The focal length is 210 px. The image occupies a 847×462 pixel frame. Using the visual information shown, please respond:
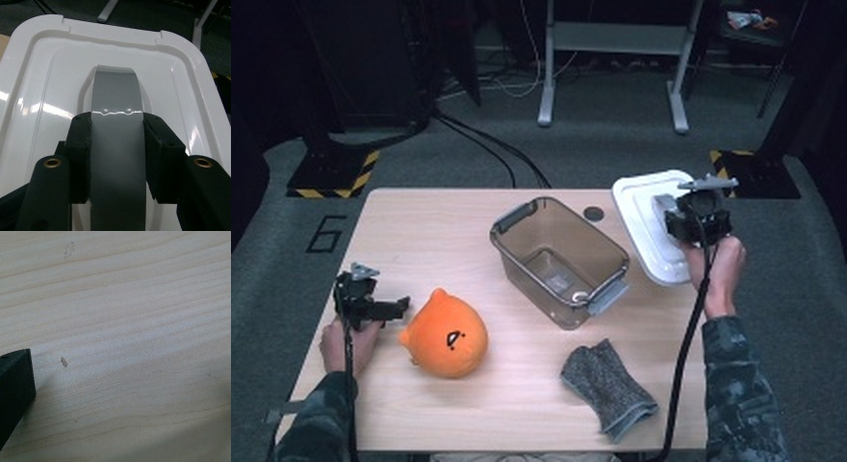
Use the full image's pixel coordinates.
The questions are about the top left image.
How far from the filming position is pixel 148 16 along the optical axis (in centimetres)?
182.3

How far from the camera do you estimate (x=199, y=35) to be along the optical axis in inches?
68.81

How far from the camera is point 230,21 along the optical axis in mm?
2098

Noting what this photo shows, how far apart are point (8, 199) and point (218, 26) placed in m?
2.320

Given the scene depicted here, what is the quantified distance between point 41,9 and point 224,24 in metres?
1.652

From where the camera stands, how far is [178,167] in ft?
0.257

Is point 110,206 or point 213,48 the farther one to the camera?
point 213,48

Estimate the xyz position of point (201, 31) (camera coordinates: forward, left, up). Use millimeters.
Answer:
(1876, -739, 729)

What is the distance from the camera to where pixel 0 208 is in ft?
0.194

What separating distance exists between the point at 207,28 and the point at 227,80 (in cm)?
60.8

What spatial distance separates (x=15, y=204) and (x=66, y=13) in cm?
178.3

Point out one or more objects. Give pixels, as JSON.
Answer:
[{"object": "white lid", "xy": [38, 101]}]

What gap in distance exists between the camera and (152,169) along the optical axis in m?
0.085

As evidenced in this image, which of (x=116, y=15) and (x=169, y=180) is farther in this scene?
(x=116, y=15)

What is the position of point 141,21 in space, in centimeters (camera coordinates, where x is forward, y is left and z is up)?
(175.7, -20.7, 77.9)

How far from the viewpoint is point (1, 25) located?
1.378 meters

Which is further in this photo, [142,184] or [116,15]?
[116,15]

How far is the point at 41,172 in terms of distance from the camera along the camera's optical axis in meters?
0.064
